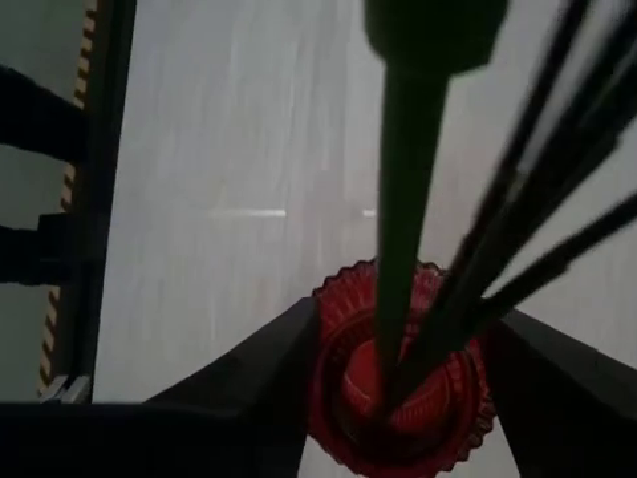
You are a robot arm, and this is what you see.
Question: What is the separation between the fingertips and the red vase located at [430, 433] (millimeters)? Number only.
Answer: 28

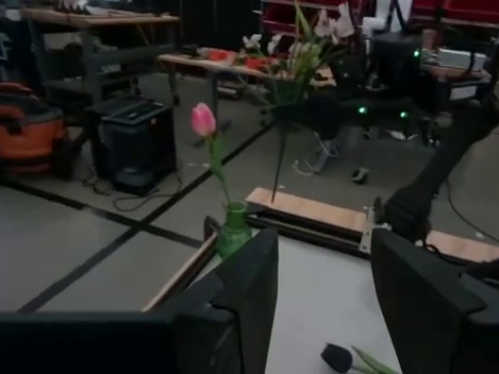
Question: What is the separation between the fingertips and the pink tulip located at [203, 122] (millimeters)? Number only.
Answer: 443

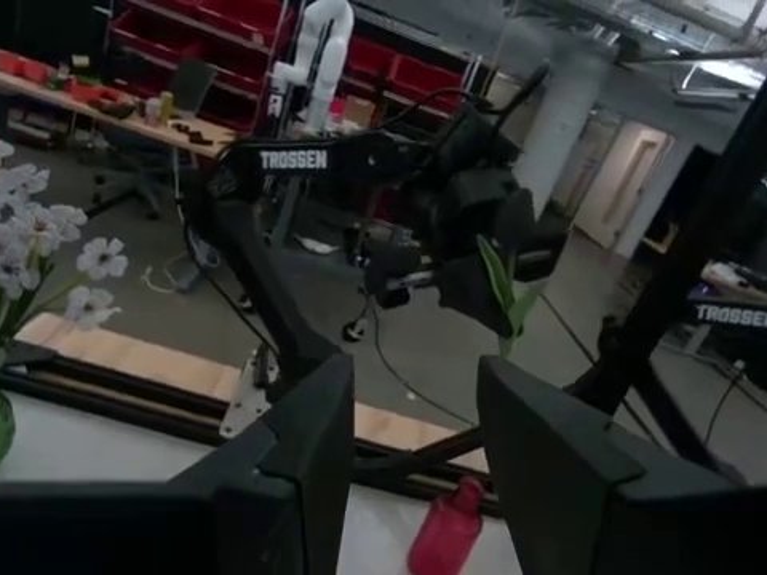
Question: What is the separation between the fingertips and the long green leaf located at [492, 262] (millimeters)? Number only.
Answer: 357

